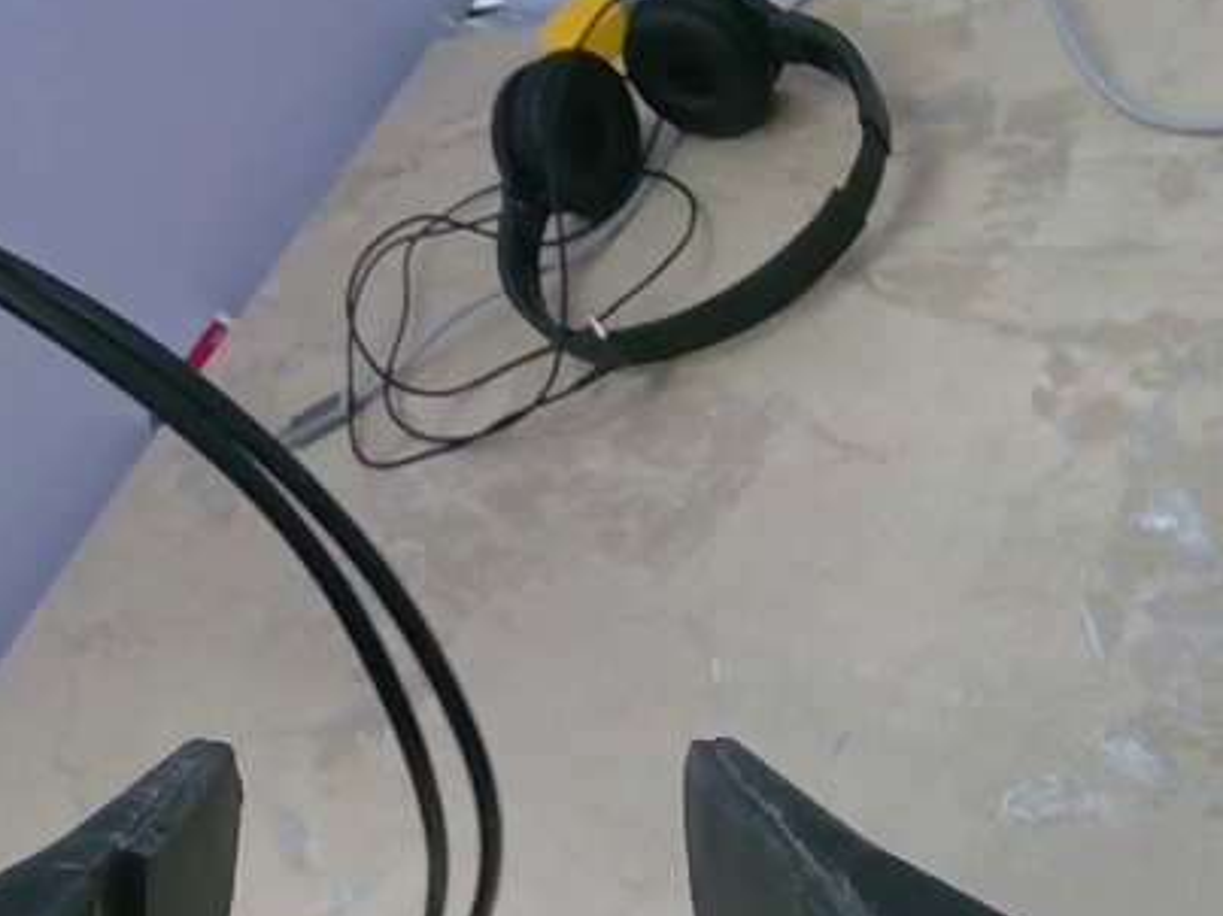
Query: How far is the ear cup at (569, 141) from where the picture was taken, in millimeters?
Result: 557 mm
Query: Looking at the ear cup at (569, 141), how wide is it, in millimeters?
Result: 65 mm
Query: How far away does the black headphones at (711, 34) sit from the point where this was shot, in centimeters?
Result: 52.2 cm
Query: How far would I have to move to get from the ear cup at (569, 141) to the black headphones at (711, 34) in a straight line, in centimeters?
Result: 7.1 cm
